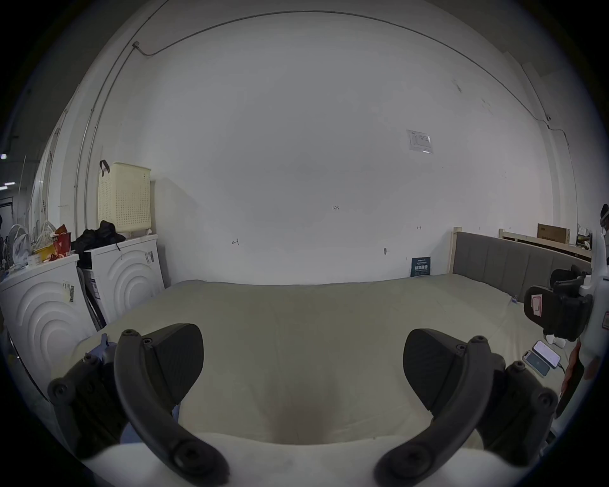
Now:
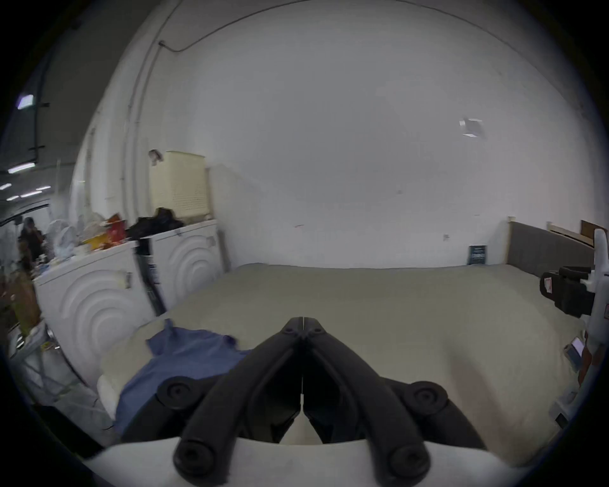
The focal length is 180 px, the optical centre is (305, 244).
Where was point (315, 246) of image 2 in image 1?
[251, 263]
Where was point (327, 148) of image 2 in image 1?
[264, 164]
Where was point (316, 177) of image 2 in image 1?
[252, 193]
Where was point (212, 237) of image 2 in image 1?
[151, 252]
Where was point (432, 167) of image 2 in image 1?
[372, 182]
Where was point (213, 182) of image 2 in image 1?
[156, 196]
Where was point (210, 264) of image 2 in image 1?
[149, 280]
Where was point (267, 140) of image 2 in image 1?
[208, 155]
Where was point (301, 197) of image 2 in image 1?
[237, 214]
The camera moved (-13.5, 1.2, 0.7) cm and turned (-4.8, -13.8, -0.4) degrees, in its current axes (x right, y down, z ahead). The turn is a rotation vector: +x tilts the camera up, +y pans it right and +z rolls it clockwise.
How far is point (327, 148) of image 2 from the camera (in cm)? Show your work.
Match in image 1: (264, 164)
Lens distortion: too large to triangulate
Estimated depth ~ 101.4 cm
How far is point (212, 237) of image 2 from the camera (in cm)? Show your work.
Match in image 1: (151, 252)
Lens distortion: too large to triangulate
Estimated depth ~ 114.4 cm
